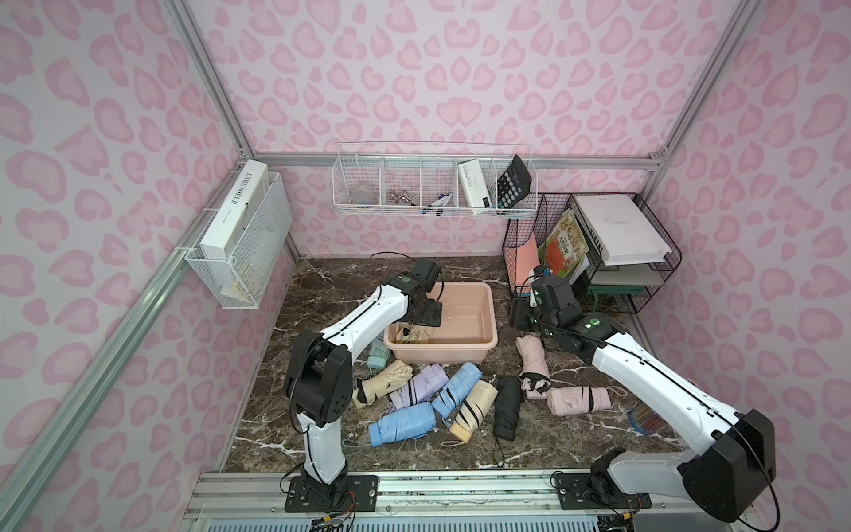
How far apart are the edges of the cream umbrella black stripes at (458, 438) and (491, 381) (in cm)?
16.2
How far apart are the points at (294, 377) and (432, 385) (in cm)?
44.2
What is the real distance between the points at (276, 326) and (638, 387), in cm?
97.6
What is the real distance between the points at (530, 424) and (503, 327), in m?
0.291
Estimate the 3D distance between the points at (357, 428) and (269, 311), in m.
0.523
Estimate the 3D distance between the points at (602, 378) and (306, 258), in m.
1.071
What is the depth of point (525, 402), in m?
0.883
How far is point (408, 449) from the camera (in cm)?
81.3
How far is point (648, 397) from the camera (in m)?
0.482
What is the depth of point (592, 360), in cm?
55.0
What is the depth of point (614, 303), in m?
1.091
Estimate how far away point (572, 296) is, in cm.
60.2
